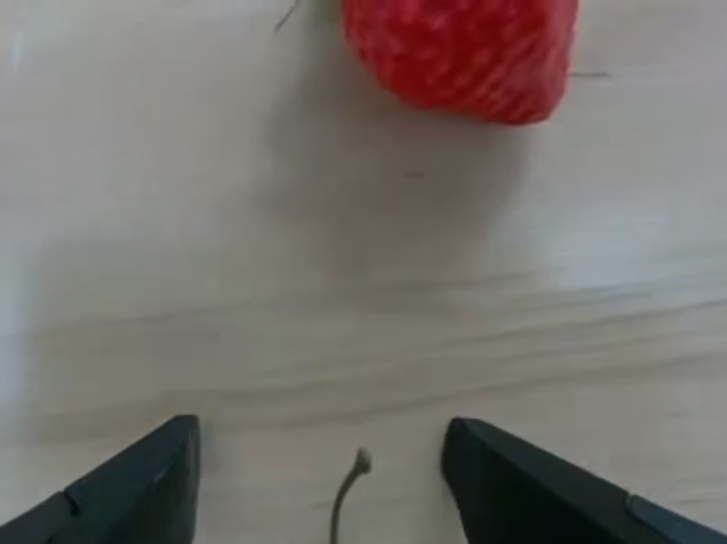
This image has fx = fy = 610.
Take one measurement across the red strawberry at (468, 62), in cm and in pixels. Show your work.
True size ≈ 2.8 cm
Endpoints: (365, 62), (569, 62)
Size in pixels = 569 - 365 = 204 px
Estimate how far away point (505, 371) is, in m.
0.10
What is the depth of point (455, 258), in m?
0.10
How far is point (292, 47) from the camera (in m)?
0.09
